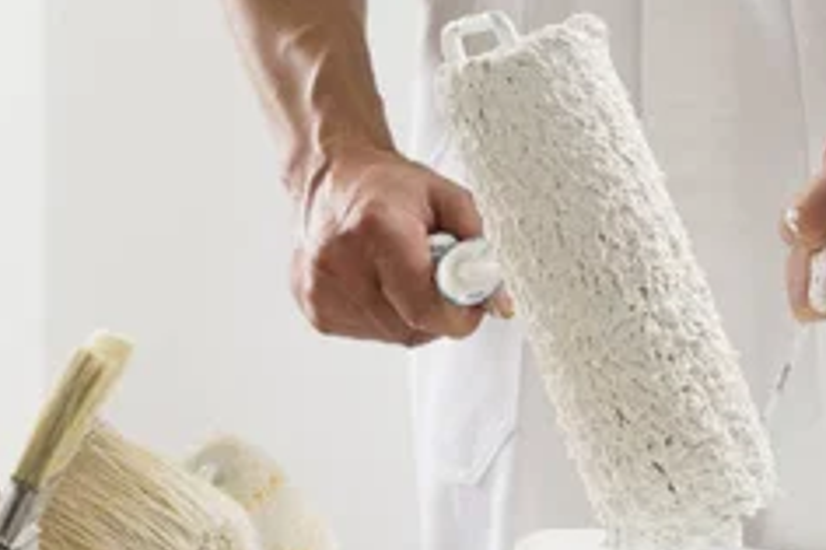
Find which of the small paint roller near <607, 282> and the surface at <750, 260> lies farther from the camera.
The surface at <750, 260>.
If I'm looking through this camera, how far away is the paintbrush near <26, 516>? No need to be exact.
157 centimetres.
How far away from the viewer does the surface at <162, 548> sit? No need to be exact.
164 centimetres.
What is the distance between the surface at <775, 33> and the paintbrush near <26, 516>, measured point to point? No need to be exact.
65 centimetres.
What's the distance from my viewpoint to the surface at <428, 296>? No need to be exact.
180 centimetres.
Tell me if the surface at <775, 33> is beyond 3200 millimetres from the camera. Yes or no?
No.
